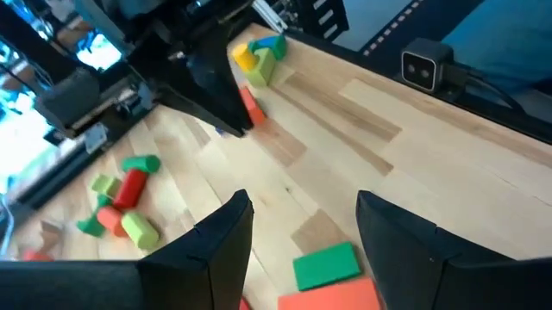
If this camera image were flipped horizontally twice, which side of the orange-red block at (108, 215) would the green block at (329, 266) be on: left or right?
right
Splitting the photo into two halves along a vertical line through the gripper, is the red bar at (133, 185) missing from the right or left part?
right
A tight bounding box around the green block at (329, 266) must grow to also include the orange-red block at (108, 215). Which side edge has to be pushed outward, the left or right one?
left
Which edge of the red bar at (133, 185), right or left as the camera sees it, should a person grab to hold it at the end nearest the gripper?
right
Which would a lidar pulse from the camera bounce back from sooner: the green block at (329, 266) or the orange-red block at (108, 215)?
the green block
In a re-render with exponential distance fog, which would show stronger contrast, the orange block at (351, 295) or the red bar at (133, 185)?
the orange block
